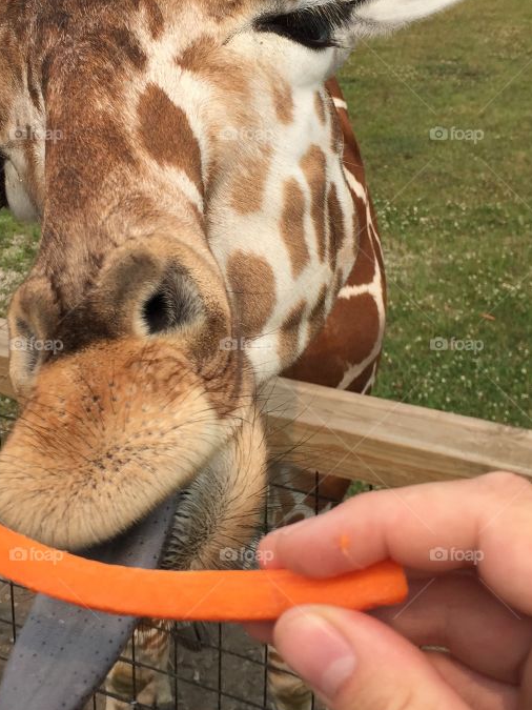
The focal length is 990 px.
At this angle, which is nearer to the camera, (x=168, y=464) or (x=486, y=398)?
(x=168, y=464)

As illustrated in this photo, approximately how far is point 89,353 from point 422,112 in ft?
37.6

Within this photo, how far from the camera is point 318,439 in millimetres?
2093

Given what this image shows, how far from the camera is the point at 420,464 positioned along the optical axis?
198cm

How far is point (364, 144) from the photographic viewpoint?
431 inches

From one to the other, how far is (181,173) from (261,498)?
694 millimetres

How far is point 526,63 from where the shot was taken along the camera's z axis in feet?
47.6

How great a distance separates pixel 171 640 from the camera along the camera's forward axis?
441cm

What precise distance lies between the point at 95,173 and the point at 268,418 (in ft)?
2.05

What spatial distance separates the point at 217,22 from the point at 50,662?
142cm

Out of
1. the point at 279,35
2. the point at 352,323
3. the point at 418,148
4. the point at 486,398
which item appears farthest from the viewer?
the point at 418,148

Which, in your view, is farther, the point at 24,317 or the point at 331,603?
the point at 24,317

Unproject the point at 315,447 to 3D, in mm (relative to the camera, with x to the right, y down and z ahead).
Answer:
(104, 192, 2104)

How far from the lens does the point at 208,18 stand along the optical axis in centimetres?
219

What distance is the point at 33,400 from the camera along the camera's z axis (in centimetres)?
151

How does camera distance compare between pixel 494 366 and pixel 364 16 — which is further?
pixel 494 366

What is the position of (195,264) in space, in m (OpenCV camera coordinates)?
(-0.12, -0.15, 1.68)

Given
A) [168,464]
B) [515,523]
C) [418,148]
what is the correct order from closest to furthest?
1. [515,523]
2. [168,464]
3. [418,148]

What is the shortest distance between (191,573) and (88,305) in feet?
1.64

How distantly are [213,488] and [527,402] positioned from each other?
15.7 ft

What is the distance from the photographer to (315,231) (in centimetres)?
257

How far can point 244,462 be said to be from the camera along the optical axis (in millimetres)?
1650

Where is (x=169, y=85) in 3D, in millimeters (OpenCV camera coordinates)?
(-205, -574, 2076)
